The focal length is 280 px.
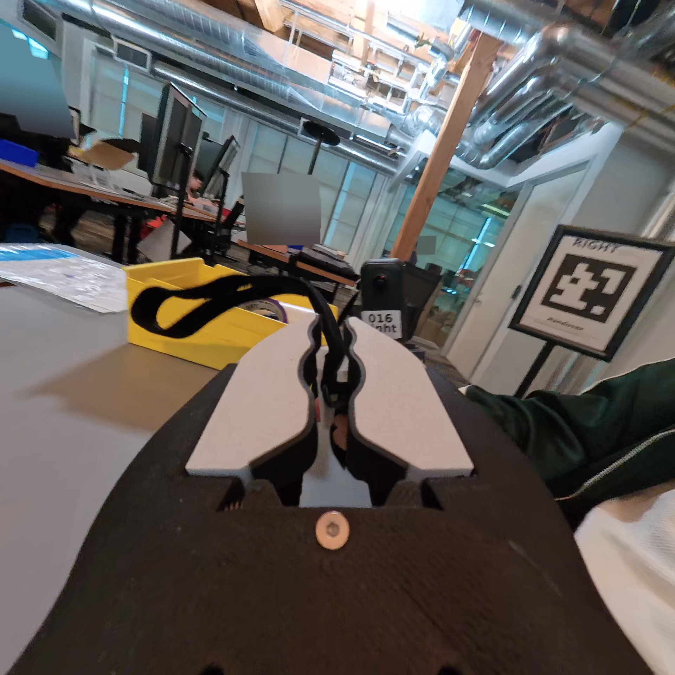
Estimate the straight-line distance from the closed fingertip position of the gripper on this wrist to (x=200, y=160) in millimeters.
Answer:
5851

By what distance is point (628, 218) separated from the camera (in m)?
2.429

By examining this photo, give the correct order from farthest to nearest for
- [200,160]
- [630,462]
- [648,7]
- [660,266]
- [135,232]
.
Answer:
1. [200,160]
2. [135,232]
3. [648,7]
4. [660,266]
5. [630,462]

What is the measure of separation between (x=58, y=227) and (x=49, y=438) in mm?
3314

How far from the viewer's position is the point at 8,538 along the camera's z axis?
16.4 centimetres

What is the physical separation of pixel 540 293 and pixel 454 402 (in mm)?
923

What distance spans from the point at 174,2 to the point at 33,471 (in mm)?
5631

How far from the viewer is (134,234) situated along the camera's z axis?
9.348 ft

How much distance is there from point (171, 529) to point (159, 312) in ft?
1.222

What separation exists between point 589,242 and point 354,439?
98.3 cm

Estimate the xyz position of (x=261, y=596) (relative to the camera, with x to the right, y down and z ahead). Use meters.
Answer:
(-0.011, 0.039, 0.043)

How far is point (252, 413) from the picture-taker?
7.7 cm

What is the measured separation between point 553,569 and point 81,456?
0.298 m

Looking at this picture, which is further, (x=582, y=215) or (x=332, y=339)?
(x=582, y=215)

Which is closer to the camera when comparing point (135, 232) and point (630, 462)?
point (630, 462)

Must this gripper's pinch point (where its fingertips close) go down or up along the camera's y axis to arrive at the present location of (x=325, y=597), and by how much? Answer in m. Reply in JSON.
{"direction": "down", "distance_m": 0.048}

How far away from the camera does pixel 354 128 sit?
4595 millimetres

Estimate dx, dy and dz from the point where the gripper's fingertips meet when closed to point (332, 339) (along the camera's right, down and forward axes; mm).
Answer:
(-1, 10, 15)

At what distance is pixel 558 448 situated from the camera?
0.341 metres

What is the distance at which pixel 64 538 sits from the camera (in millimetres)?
173

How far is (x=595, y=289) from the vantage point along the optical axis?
743 millimetres

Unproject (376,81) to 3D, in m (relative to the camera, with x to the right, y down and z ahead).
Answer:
(0.506, -3.333, 3.686)

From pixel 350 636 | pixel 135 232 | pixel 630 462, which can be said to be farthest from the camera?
pixel 135 232

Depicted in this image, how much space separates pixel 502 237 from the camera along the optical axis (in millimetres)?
3663

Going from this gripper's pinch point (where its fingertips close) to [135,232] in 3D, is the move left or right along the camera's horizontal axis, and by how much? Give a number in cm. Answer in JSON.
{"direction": "left", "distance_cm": 203.0}

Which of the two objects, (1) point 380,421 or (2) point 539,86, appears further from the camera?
(2) point 539,86

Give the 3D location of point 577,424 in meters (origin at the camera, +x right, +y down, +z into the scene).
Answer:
(0.295, 0.106, 0.348)
